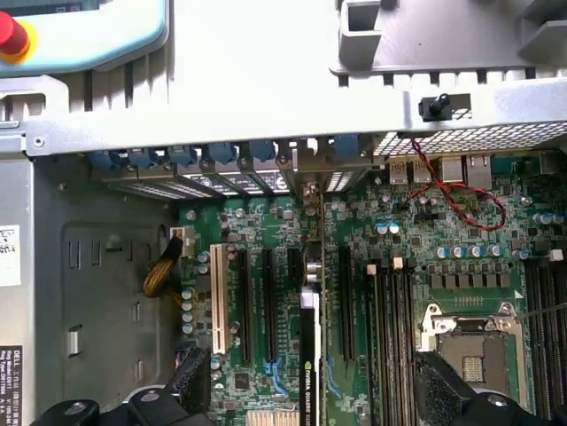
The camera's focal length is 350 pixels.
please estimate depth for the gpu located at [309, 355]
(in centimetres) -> 20.2 cm.
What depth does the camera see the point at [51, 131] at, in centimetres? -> I'd say 14.4 cm.
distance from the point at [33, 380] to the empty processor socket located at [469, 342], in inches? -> About 11.0 in apart.
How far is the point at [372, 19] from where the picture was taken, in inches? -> Looks like 11.0 in.
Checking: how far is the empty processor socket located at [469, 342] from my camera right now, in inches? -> Maybe 10.6 in.
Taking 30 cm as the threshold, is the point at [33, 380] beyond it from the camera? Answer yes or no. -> no
